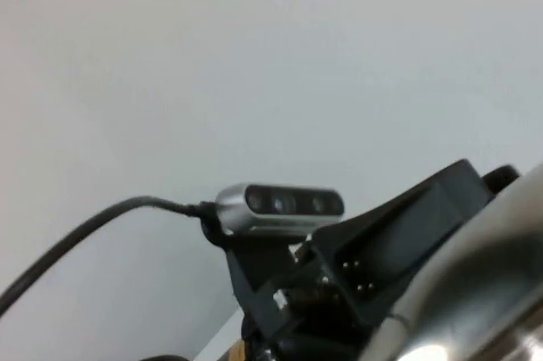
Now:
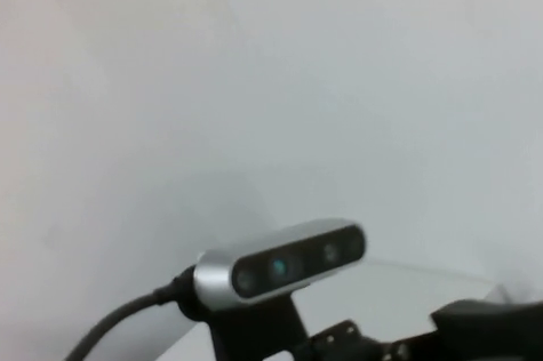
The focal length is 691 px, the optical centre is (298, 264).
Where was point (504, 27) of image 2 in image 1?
[451, 8]
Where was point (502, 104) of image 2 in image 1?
[461, 84]
